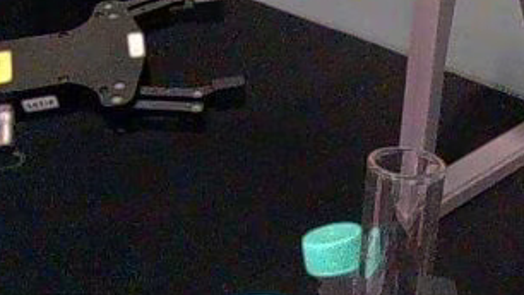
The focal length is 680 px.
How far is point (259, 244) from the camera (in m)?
0.43
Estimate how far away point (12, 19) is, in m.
0.93
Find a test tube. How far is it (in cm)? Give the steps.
Location: (382, 280)
Edges: (354, 288), (429, 294)
Span in the image = √((429 − 354)² + (294 − 288)²) = 75 px
Real span ≈ 1.6 cm
Depth = focal length × real span / span in the image = 680 × 1.6 / 75 = 14.5 cm
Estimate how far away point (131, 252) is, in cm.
43.4
